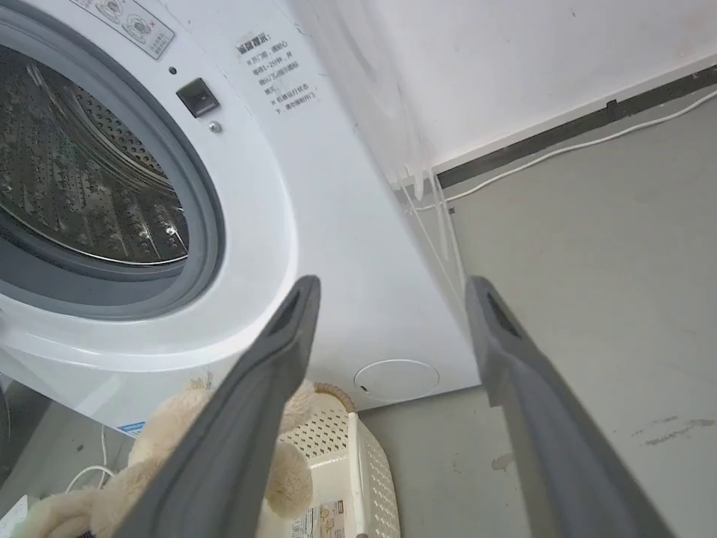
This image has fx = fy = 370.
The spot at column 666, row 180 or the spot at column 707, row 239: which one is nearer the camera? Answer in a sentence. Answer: Pretty sure it's the spot at column 707, row 239.
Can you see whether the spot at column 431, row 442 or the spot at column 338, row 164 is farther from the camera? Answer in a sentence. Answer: That's the spot at column 431, row 442.
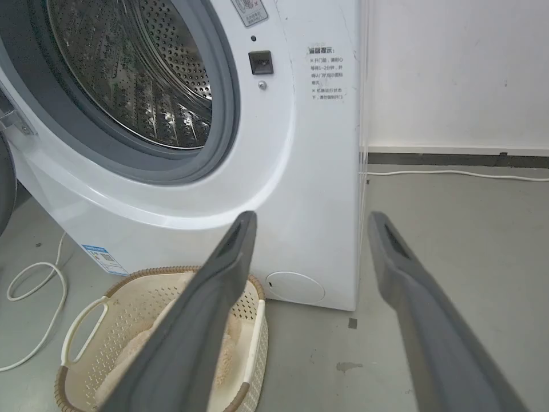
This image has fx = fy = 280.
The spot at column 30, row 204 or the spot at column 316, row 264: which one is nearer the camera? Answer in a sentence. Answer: Pretty sure it's the spot at column 316, row 264.
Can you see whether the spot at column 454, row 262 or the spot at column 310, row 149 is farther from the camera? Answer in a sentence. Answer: That's the spot at column 454, row 262.
